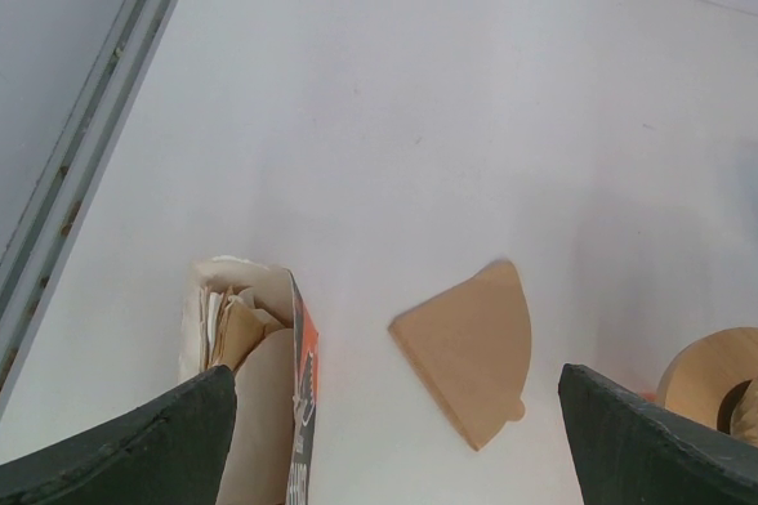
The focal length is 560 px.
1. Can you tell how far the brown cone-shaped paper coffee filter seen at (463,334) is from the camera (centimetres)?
43.2 cm
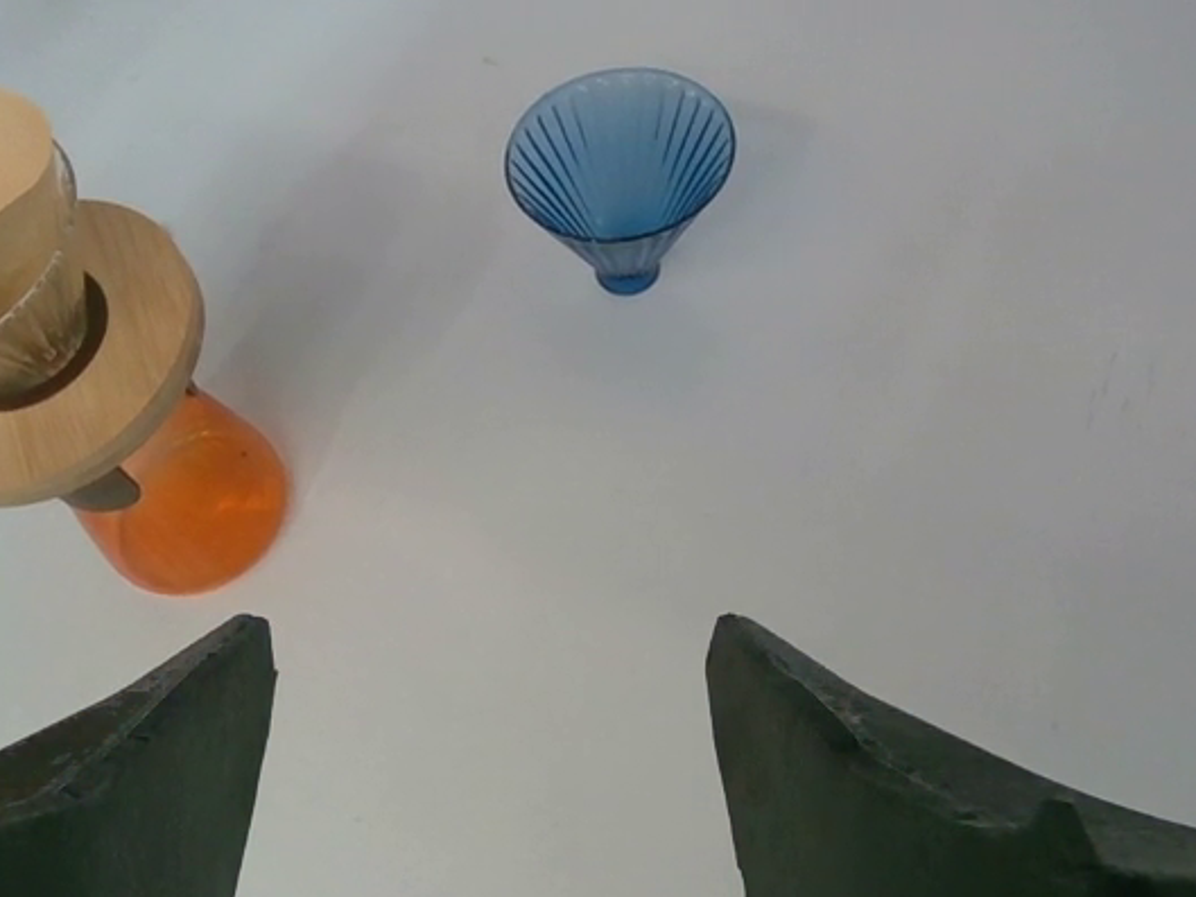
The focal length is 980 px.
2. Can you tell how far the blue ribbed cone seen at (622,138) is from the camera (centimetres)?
43.5 cm
